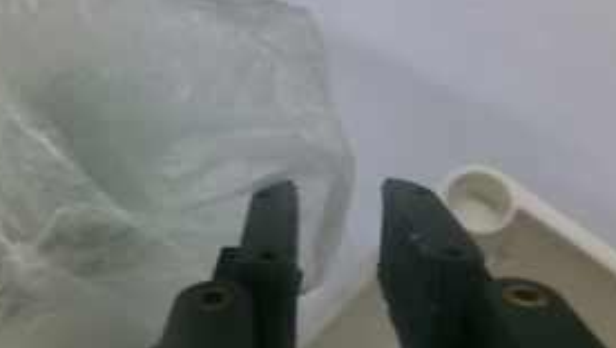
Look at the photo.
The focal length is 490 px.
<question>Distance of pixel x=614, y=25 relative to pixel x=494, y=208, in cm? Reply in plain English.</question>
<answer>The vector from pixel x=494, y=208 to pixel x=614, y=25 has a length of 17.7 cm.</answer>
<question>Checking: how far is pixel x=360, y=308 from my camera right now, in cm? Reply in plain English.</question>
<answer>The distance from the camera to pixel x=360, y=308 is 12.7 cm.</answer>
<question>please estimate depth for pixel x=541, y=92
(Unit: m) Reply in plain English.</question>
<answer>Pixel x=541, y=92 sits 0.230 m from the camera.</answer>
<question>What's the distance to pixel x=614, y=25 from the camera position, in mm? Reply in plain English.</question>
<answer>In camera coordinates, pixel x=614, y=25 has a depth of 242 mm.</answer>
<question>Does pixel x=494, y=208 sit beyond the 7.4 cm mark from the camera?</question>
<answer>Yes.</answer>
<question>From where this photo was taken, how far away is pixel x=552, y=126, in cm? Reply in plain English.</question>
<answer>The camera is separated from pixel x=552, y=126 by 22.1 cm.</answer>
